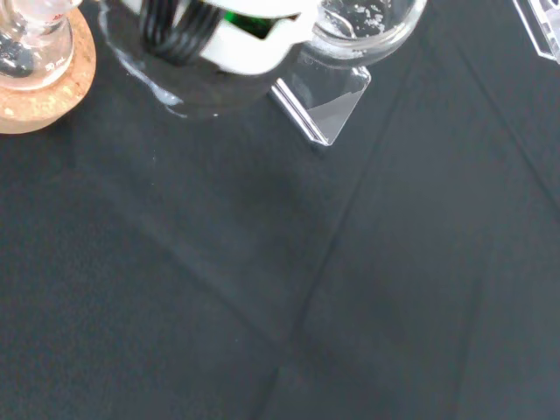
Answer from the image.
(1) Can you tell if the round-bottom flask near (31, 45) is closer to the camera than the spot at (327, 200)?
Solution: Yes.
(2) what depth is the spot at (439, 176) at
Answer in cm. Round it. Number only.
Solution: 54
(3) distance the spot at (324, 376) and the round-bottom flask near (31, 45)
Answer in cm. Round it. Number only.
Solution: 29
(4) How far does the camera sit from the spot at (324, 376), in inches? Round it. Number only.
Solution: 16
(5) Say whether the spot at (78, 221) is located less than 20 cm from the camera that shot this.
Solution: No.
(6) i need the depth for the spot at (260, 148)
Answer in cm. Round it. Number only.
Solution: 39
